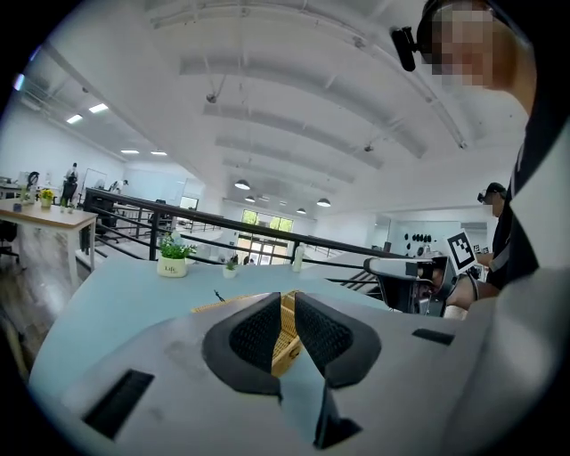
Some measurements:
The box @ (288,338) sits 0.3 m from the camera.
The camera is separated from pixel (360,118) by 2.4 m.
Measured from the camera, pixel (219,118) is 3.1 m away.
